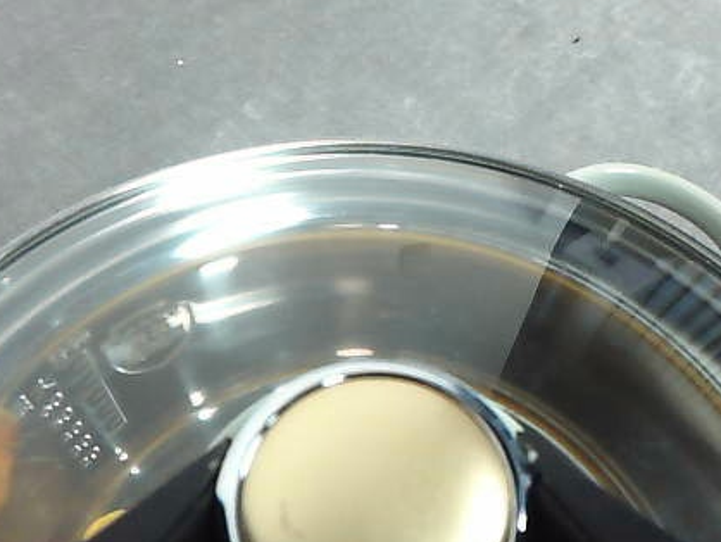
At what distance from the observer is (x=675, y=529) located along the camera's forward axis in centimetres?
21.5

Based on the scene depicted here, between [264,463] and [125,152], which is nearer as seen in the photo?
[264,463]

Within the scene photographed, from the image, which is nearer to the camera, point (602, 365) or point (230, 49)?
point (602, 365)

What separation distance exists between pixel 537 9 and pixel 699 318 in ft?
1.056

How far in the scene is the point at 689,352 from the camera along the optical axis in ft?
0.663

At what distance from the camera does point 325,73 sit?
0.443 m

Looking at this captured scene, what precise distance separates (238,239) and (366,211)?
0.120 feet

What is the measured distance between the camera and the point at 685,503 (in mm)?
210

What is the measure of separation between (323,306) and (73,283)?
0.215 feet

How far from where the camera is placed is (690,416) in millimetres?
203

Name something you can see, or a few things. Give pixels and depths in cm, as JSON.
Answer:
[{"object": "lid", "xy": [326, 261], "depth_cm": 22.0}, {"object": "knob", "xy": [380, 518], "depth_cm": 10.3}]

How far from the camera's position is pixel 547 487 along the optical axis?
11.0 centimetres

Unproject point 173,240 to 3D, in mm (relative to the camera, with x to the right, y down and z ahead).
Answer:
(-50, -8, 212)

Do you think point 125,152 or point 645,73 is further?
point 645,73

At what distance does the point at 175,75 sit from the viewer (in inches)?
17.35

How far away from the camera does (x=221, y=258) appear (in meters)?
0.215

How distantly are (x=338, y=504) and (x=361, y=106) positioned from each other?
34.6cm

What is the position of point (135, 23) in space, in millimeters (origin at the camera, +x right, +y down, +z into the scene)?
(-130, -143, 465)
